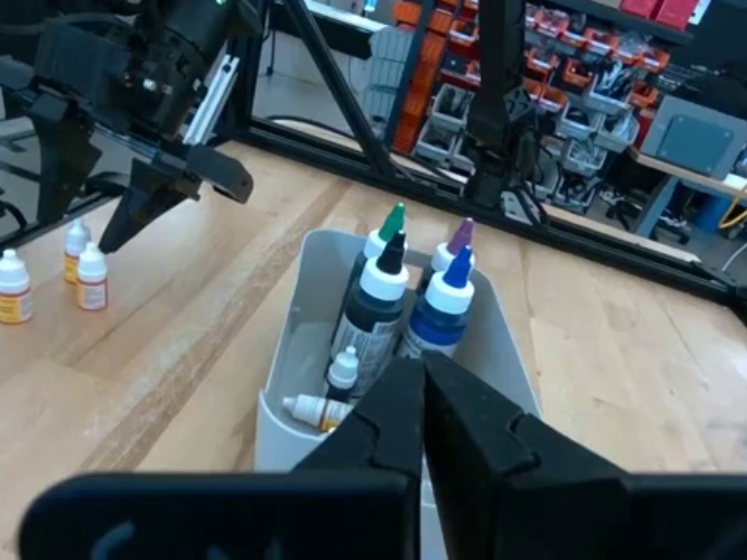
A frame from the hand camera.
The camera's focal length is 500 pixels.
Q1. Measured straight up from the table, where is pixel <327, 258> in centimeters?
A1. about 5.6 cm

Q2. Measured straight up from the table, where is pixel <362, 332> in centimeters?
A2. about 5.9 cm

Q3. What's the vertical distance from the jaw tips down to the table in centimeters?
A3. about 17.4 cm

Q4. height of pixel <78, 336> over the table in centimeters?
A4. about 0.0 cm

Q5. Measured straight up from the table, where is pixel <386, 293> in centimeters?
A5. about 8.7 cm

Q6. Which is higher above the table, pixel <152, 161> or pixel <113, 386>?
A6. pixel <152, 161>

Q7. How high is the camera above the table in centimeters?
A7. about 24.3 cm

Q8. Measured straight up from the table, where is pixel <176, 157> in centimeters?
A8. about 10.4 cm

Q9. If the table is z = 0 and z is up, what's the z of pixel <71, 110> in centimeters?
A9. about 11.2 cm

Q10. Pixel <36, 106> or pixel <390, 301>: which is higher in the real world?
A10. pixel <36, 106>

